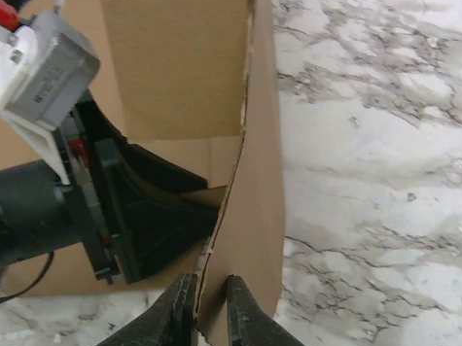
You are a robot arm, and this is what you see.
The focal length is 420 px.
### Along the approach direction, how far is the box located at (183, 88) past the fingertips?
~6.5 cm

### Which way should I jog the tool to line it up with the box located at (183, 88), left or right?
left

